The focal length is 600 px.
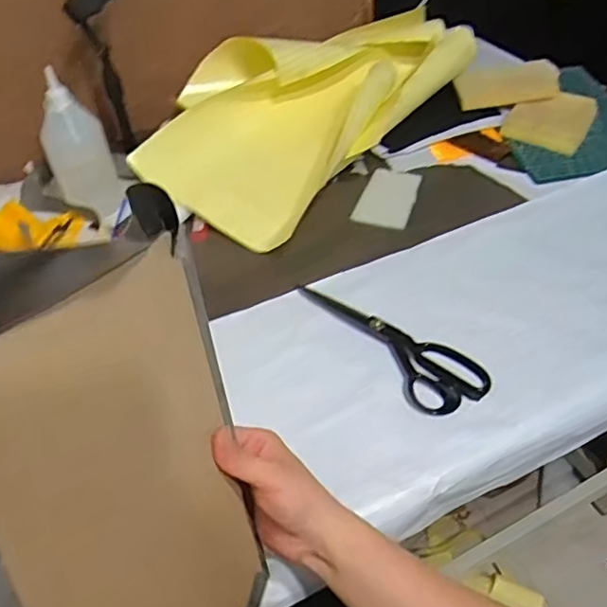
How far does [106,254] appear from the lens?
0.286m

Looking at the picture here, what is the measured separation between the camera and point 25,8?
2.650 ft

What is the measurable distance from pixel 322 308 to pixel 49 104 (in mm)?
422

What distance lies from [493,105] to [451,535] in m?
0.830

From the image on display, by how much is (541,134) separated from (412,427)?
551 millimetres

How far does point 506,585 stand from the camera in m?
1.053

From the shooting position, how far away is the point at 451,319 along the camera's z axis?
0.724m

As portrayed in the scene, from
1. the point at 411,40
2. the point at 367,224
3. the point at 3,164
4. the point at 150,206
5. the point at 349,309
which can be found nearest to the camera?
the point at 150,206

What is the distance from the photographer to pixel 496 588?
1.050 m

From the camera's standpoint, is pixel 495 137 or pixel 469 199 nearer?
pixel 469 199

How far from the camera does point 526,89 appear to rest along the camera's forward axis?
3.081ft

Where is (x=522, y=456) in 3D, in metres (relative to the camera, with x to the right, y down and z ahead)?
(0.213, 0.149, 0.579)

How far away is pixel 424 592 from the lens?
1.363 ft

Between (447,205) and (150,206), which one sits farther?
(447,205)

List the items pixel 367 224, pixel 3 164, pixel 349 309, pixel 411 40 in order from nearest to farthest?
pixel 349 309, pixel 367 224, pixel 3 164, pixel 411 40

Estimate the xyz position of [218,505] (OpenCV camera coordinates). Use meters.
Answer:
(-0.061, 0.143, 0.419)

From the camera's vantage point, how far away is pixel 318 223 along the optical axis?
0.806m

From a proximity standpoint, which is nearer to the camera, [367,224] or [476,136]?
[367,224]

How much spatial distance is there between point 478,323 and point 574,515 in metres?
0.718

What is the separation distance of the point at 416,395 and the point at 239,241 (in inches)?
12.73

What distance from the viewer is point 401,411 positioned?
596 millimetres

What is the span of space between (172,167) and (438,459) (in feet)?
1.622

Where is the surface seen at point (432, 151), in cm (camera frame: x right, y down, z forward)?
(19.0, -22.4, 90.0)
